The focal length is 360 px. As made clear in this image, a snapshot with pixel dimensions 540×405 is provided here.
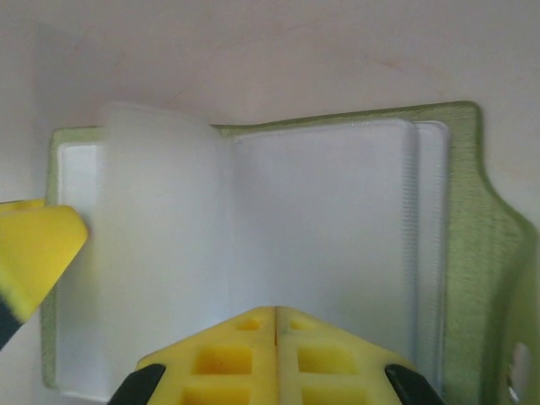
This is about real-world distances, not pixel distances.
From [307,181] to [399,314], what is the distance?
4.9cm

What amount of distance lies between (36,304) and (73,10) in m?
0.19

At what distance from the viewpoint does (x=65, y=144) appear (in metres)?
0.14

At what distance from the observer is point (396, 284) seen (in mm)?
102

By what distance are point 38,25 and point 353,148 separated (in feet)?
0.86

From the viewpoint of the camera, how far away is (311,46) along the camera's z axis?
117 mm

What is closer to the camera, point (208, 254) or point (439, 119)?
point (439, 119)

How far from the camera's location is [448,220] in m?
0.09

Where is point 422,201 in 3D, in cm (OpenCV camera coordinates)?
(4.1, 0.0, 9.7)

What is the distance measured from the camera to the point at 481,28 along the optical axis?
0.09 metres

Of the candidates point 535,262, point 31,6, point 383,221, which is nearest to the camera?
point 535,262

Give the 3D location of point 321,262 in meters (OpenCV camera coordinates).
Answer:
(0.017, 0.019, 0.116)

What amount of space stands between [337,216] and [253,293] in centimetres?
4.6

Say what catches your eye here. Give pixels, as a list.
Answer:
- clear sleeves (327, 215)

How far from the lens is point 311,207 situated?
0.387 feet

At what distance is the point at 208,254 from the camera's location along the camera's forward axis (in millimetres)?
137

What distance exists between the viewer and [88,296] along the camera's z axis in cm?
13.5

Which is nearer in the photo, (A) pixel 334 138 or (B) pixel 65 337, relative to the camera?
(A) pixel 334 138
